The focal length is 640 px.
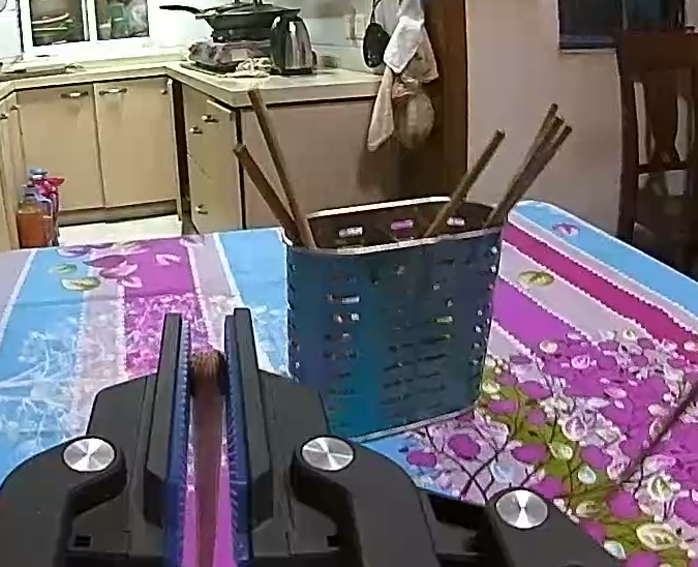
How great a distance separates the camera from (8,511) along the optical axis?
0.214 ft

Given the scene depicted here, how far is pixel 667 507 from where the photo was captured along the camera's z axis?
35.3 centimetres

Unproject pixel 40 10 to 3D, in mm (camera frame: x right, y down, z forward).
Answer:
(-1692, -1501, 3008)

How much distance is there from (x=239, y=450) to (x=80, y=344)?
494mm

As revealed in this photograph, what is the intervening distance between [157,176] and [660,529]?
307.4 cm

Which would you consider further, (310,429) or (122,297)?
(122,297)

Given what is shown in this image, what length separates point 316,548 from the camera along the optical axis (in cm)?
7.4

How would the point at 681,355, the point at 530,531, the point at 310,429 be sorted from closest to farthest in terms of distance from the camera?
the point at 530,531, the point at 310,429, the point at 681,355

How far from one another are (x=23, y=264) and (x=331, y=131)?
1.29 metres

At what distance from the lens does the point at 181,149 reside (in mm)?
2876

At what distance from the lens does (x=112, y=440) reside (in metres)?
0.09

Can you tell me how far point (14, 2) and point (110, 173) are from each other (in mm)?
1139

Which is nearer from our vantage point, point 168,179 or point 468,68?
point 468,68

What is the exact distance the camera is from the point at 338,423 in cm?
42.2

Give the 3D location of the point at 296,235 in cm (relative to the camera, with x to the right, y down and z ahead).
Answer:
(-3.1, -2.8, 37.4)

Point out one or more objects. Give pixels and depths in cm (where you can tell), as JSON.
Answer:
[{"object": "blue perforated metal utensil holder", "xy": [389, 316], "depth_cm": 39.8}, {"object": "thin brown wooden chopstick", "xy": [205, 477]}, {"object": "striped floral tablecloth", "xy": [38, 366], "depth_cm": 49.2}]

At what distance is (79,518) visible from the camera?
7.2 centimetres

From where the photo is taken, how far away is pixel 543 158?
0.38 meters
